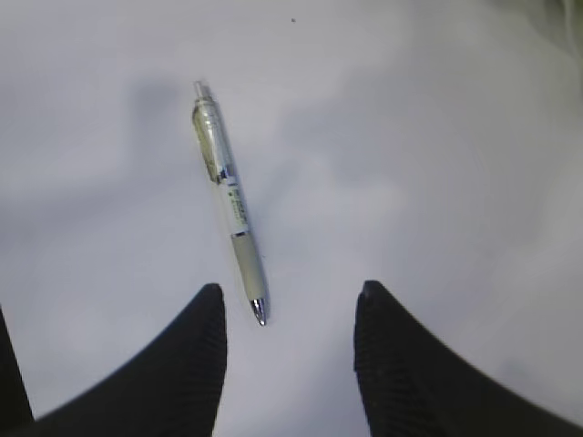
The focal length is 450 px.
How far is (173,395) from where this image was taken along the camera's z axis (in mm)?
72

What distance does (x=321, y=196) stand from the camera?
272 millimetres

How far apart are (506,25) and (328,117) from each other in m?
0.120

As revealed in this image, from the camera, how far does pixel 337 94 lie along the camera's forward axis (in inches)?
10.80

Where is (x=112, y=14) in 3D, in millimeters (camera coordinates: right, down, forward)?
(-115, -119, 286)

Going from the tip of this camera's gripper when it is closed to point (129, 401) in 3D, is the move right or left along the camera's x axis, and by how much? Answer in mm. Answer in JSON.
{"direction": "left", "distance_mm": 24}

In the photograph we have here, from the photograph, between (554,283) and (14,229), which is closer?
(554,283)

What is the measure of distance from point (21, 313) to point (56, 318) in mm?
23

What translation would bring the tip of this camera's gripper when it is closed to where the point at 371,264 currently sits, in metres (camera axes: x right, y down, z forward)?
(0.048, 0.013, 0.147)

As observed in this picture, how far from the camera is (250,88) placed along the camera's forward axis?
27.7 cm

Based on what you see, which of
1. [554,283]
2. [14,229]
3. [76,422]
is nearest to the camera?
[76,422]

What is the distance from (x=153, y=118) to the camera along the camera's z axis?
0.281 m

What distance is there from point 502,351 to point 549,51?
180mm

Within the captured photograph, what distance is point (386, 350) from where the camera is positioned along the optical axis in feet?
0.297

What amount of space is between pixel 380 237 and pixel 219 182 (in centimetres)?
10.2

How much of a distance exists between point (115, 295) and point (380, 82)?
0.683 feet

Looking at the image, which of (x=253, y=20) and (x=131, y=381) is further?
(x=253, y=20)

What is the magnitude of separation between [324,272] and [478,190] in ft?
0.340

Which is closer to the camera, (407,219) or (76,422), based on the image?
(76,422)

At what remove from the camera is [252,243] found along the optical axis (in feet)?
0.873

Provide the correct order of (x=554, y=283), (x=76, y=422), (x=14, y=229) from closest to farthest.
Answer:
(x=76, y=422) → (x=554, y=283) → (x=14, y=229)

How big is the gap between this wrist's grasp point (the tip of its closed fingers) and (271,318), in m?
0.155

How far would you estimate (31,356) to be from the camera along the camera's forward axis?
0.906 ft

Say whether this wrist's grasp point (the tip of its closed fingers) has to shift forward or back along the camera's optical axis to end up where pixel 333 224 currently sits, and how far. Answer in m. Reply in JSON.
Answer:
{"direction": "forward", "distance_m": 0.149}

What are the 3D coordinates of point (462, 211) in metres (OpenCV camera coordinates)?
(0.101, 0.006, 0.267)

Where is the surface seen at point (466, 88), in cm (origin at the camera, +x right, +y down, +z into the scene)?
(10.4, -6.8, 27.1)

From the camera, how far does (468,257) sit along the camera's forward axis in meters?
0.265
